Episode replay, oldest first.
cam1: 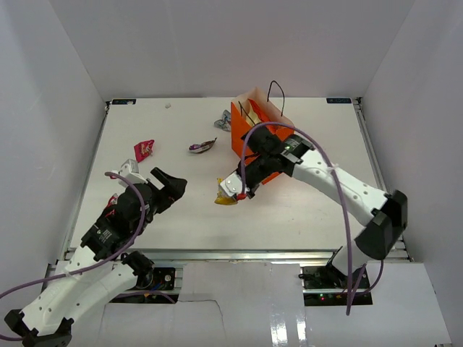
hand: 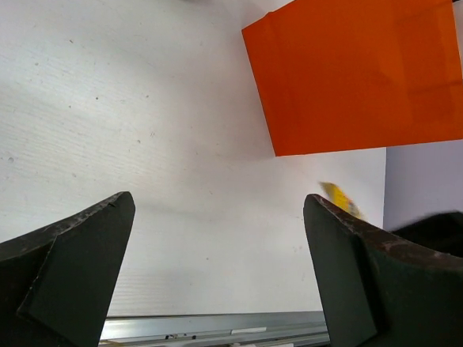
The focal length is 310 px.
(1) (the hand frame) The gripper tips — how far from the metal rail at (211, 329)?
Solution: ~32.7 centimeters
